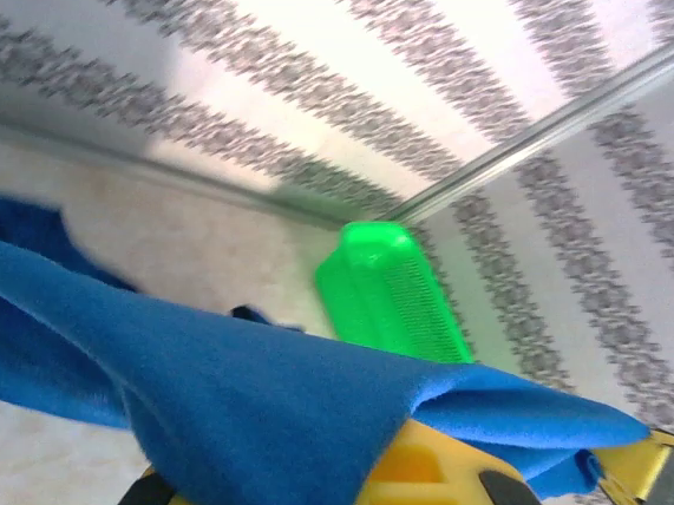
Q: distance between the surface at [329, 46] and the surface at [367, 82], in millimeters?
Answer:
That's roughly 88 millimeters.
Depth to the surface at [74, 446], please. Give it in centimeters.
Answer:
38.7 centimeters, roughly.
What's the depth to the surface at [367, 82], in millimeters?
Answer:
Approximately 607 millimeters.
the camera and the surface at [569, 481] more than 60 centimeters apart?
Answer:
no
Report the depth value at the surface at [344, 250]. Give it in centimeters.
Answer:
The surface at [344, 250] sits about 68.5 centimeters away.
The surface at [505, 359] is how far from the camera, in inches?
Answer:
Depth: 32.4 inches.
